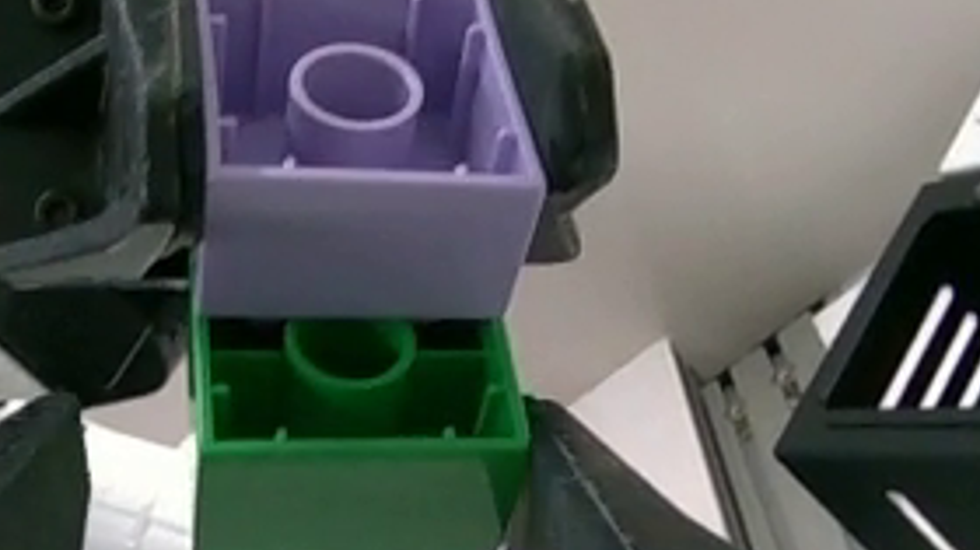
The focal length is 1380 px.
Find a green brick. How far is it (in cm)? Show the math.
Position in the image: (358, 439)
Opposite edges: (201, 441), (526, 441)
Size in the image = 526 - 201 = 325 px
Actual size ≈ 3.1 cm
Distance from the camera = focal length × actual size / size in the image = 1380 × 3.1 / 325 = 13.2 cm
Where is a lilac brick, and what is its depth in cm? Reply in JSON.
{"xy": [372, 169], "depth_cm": 12.5}
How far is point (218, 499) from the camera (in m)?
0.132
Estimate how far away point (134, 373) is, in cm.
34.7
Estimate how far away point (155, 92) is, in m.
0.124
